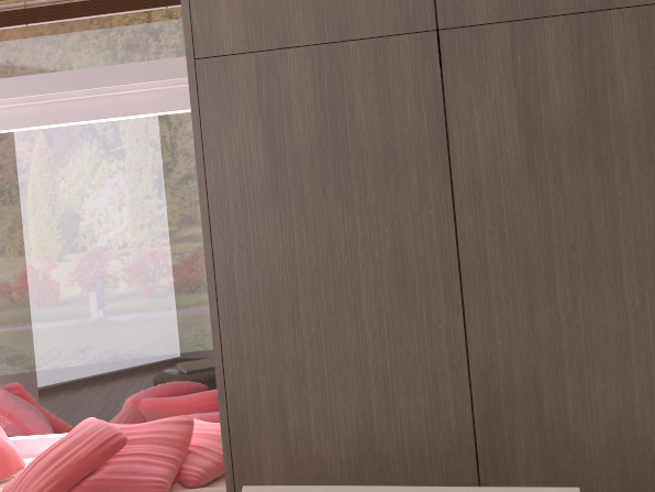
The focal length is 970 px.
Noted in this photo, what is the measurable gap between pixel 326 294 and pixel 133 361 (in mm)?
1113

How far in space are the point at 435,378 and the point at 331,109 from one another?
0.79 meters

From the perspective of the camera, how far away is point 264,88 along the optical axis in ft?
8.88

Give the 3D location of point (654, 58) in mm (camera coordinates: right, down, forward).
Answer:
(862, -493, 2573)

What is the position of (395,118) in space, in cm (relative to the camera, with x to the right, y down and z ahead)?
(18, -35, 266)

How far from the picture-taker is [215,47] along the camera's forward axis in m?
2.72

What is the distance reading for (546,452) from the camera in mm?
2626

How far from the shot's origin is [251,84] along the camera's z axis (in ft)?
8.89

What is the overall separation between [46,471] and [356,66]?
1.52 metres

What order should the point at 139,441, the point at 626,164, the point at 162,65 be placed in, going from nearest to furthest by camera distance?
1. the point at 626,164
2. the point at 139,441
3. the point at 162,65

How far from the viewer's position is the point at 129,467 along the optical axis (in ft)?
9.73

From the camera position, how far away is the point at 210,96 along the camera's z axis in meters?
2.72

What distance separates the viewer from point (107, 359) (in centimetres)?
352

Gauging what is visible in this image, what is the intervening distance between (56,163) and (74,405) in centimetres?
88

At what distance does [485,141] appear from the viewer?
263 cm

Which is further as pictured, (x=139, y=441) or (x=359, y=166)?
(x=139, y=441)

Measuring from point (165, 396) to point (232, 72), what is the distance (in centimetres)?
133

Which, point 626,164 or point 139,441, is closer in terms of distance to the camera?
point 626,164

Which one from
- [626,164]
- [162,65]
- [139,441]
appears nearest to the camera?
[626,164]

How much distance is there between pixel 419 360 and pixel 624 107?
34.2 inches

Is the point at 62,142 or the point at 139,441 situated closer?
the point at 139,441

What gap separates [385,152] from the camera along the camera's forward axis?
2667 mm

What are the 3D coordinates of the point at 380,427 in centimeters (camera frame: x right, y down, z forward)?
(15, 50, 268)
